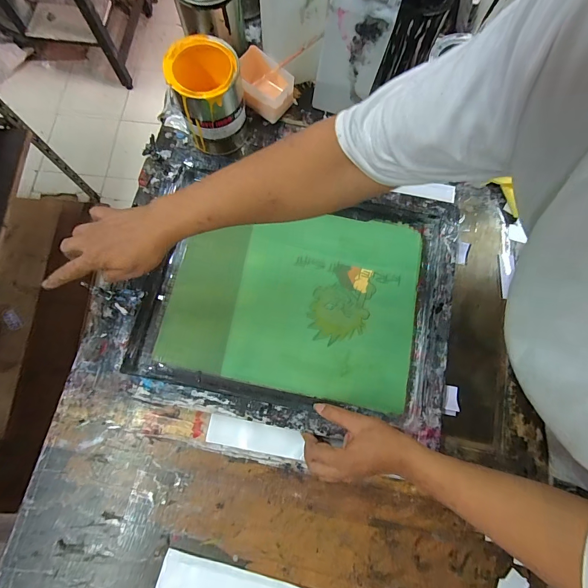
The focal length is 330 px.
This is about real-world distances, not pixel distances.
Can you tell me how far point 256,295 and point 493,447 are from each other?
44.8cm

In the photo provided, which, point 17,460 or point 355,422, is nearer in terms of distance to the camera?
point 355,422

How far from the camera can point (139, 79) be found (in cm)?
164.1

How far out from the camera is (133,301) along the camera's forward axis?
19.94 inches

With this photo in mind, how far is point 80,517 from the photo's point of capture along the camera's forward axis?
48.2 cm

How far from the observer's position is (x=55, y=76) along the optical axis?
1661mm

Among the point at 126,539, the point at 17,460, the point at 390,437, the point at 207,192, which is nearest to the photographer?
the point at 207,192

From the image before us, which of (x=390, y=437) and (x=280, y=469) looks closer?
(x=390, y=437)

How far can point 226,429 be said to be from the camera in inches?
19.94

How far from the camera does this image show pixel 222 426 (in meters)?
0.51

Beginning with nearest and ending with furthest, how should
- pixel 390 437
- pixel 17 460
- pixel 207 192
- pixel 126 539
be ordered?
1. pixel 207 192
2. pixel 390 437
3. pixel 126 539
4. pixel 17 460

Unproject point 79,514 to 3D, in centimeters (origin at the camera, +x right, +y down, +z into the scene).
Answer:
(-30.3, 31.1, 48.4)

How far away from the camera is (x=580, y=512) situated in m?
0.33

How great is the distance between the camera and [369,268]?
0.56 m

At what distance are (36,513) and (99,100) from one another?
5.751 ft

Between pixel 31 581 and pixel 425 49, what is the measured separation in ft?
3.29

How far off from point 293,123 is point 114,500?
68.1cm

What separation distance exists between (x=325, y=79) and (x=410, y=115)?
0.36 meters

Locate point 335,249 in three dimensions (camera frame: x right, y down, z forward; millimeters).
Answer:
(71, -77, 559)

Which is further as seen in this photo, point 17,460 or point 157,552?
point 17,460

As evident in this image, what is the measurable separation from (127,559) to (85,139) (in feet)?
5.77

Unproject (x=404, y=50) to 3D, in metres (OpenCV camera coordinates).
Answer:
(0.189, -0.419, 0.545)

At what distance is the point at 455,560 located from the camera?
1.591 ft
